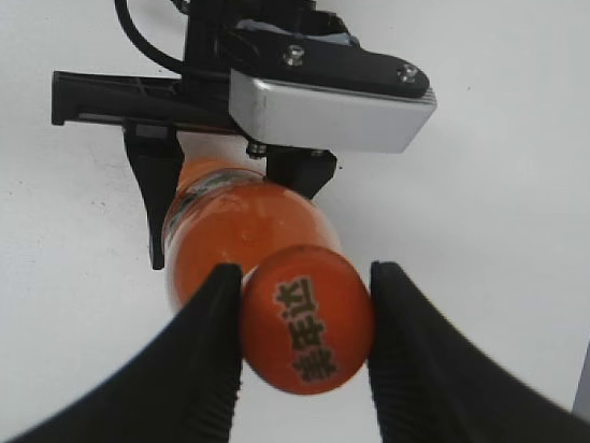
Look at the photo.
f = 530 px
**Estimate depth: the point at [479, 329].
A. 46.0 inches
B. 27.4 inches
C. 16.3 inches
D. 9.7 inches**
C

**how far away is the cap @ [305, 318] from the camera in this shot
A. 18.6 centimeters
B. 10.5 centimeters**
B

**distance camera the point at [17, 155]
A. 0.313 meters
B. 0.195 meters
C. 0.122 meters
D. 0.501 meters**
A

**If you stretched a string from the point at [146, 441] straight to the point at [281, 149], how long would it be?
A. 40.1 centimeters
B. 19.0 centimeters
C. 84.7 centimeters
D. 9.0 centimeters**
B

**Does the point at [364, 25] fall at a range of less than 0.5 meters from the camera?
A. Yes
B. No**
A

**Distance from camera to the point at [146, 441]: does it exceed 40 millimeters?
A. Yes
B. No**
A

